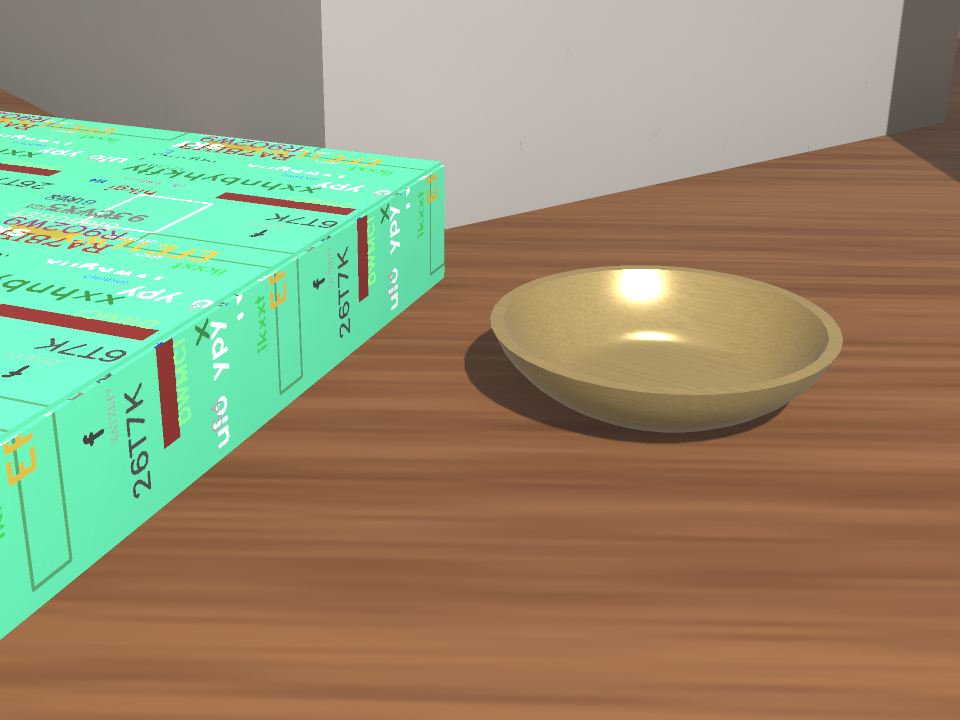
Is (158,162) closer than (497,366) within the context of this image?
No

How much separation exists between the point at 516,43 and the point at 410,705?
0.261 meters

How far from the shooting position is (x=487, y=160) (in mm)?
428

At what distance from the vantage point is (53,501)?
0.230 meters

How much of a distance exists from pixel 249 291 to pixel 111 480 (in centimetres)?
5.5

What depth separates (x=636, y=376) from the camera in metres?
0.314

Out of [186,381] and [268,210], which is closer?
[186,381]

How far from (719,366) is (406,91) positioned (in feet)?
0.454

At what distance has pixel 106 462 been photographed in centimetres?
24.3

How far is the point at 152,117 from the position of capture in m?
0.482

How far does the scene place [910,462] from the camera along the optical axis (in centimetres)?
28.5

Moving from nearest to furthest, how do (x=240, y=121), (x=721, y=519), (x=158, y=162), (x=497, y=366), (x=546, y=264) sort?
(x=721, y=519) < (x=497, y=366) < (x=158, y=162) < (x=546, y=264) < (x=240, y=121)

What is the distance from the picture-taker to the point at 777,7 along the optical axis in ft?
1.595

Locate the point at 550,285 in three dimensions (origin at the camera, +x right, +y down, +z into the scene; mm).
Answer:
(17, -18, 330)

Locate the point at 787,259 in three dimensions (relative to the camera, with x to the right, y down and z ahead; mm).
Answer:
(91, -30, 404)

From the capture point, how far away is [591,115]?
1.472 ft

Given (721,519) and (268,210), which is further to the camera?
(268,210)

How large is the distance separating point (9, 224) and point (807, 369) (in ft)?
0.599

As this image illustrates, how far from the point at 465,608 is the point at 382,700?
0.028 meters

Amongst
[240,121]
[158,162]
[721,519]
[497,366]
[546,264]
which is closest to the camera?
[721,519]

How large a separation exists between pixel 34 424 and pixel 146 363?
0.104 ft

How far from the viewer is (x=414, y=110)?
405 mm

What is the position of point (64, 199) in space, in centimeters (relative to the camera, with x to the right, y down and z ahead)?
(-10.2, -3.9, 33.5)
